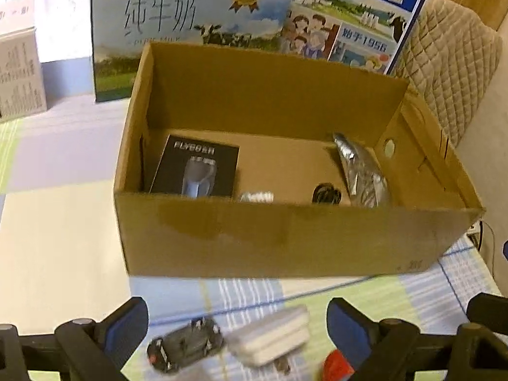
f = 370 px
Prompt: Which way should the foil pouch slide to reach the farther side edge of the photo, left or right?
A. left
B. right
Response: A

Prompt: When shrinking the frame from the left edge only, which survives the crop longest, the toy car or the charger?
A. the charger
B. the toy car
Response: A

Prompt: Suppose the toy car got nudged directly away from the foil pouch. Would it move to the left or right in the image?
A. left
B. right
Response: A

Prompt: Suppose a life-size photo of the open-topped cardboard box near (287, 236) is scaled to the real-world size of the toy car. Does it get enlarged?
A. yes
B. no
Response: B

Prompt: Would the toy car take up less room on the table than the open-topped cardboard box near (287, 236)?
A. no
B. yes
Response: B

